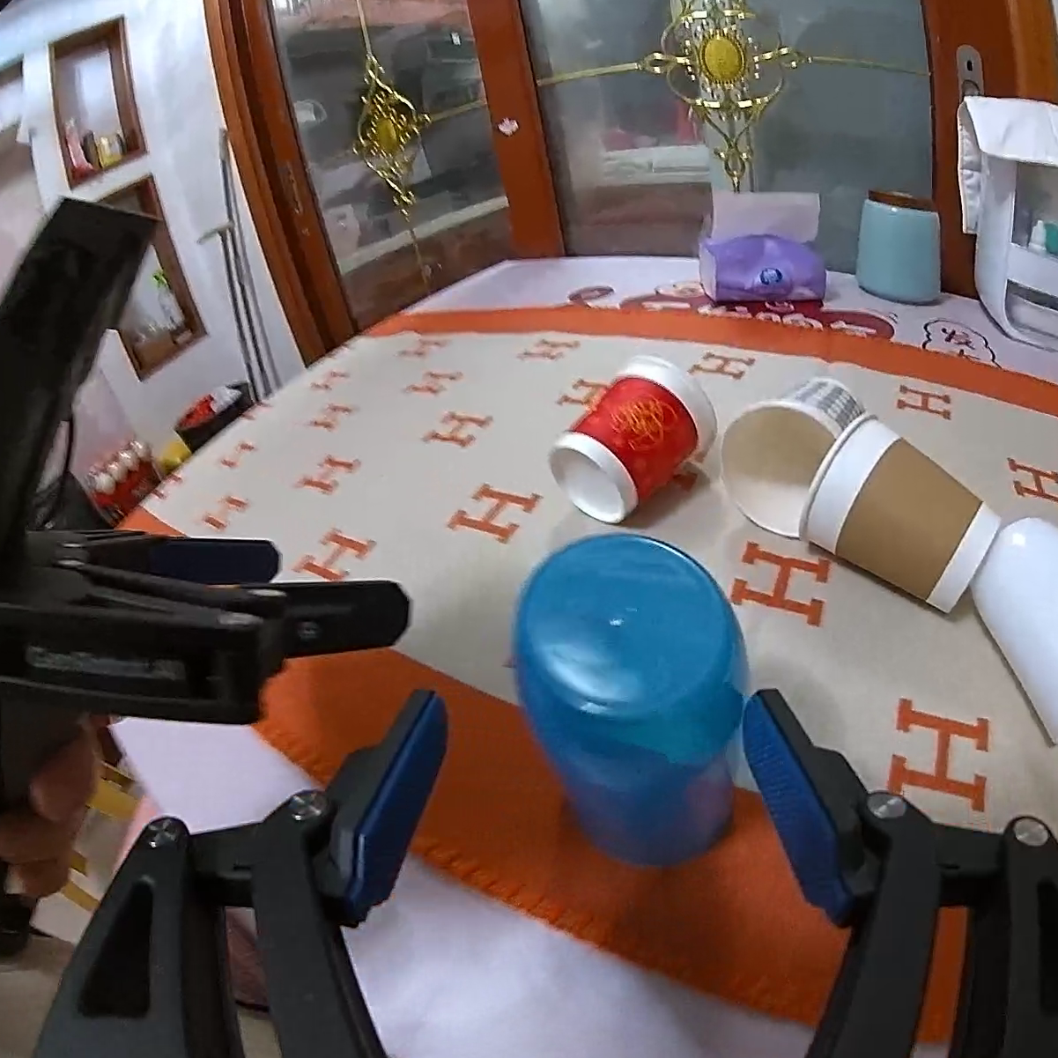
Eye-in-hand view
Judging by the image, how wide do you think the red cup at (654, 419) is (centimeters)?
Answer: 5.5 cm
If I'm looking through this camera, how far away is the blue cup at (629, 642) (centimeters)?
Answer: 11.5 cm
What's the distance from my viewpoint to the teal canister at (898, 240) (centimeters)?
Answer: 46.2 cm
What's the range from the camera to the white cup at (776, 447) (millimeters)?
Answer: 246 mm
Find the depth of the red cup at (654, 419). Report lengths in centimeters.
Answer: 26.8 cm
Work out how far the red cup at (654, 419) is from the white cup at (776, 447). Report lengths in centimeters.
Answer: 6.4 cm
